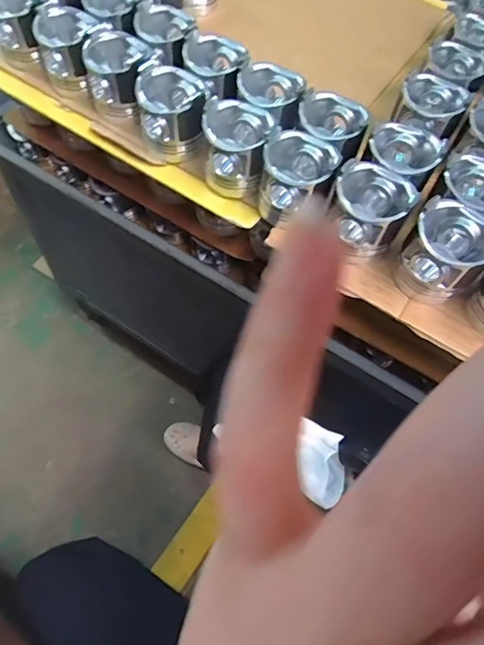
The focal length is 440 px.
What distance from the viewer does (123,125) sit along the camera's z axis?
1.974 ft

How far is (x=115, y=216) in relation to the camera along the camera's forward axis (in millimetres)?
671

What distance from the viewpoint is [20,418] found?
105.5 centimetres

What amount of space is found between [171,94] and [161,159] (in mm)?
79

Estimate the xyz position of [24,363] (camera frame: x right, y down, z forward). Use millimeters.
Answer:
(-635, 120, 1271)

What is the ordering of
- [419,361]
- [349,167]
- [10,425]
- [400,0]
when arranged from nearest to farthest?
[349,167], [419,361], [400,0], [10,425]

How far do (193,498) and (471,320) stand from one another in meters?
0.81

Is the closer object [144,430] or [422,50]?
[422,50]

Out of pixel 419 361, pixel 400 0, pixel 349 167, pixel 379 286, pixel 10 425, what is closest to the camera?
pixel 349 167

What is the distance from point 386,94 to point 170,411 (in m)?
0.86

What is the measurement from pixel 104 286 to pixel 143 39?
51.3 centimetres

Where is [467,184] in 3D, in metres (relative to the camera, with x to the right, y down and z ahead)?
(0.263, -0.161, 0.533)

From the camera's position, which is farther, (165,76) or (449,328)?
(165,76)

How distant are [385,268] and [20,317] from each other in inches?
46.73

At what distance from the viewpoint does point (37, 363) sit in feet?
4.19

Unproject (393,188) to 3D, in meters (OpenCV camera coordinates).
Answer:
(0.164, -0.145, 0.490)

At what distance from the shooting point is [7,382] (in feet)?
4.10

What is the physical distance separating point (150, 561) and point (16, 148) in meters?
0.91

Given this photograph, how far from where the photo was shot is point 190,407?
1.19 m

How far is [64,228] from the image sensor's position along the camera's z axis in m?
0.84

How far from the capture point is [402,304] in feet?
1.63

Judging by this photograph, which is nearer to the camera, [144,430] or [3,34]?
[3,34]

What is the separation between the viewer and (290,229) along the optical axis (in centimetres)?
53.1
